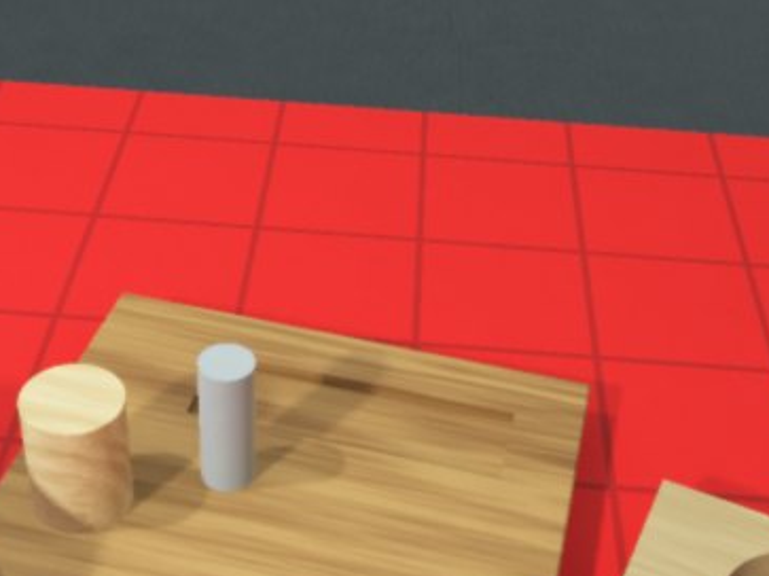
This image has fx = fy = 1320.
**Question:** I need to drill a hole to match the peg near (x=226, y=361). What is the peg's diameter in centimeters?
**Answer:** 1.3

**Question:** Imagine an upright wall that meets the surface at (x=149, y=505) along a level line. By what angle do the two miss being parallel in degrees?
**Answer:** 90

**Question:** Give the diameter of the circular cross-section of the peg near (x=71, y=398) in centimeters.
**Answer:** 2.3

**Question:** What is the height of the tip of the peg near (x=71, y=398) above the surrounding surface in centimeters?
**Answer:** 3.1

